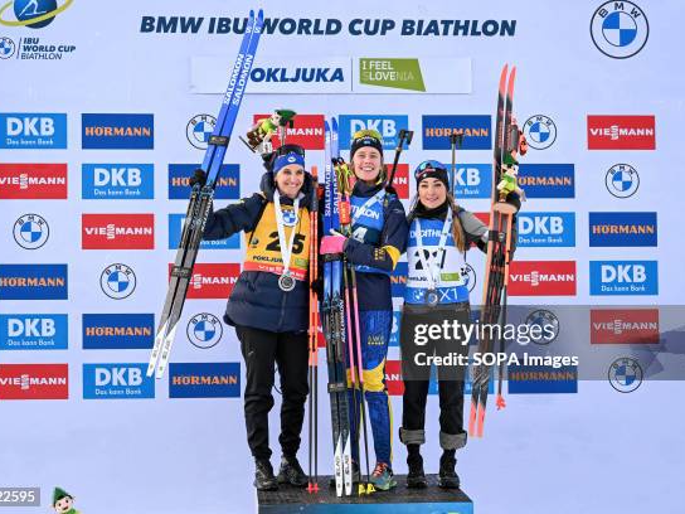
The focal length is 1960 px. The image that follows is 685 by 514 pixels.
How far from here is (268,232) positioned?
8.72 meters

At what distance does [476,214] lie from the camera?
34.4 ft

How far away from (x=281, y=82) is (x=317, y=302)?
1.81m

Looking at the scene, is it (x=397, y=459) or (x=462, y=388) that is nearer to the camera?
(x=462, y=388)

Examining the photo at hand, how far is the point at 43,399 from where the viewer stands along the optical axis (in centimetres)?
1026

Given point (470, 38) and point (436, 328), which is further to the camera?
point (470, 38)

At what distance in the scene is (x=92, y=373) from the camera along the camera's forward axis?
10.3m

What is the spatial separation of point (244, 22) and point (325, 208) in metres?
1.91

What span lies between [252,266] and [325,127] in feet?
4.79

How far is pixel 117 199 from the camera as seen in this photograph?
10.3 meters

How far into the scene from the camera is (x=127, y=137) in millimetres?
10298

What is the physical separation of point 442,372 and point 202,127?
240 cm

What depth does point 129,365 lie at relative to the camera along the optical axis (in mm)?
10337

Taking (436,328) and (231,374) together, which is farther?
(231,374)

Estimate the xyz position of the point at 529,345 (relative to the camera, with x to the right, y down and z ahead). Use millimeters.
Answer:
(1023, 486, 10710)

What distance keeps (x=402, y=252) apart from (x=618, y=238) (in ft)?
7.40

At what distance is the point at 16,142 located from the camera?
10.2 m

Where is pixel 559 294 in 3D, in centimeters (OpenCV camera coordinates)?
(118, 20, 1059)

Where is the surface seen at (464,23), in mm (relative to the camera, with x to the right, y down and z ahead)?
(649, -1247, 10450)

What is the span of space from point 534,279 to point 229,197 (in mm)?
1704

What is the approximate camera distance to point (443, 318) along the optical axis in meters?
8.68
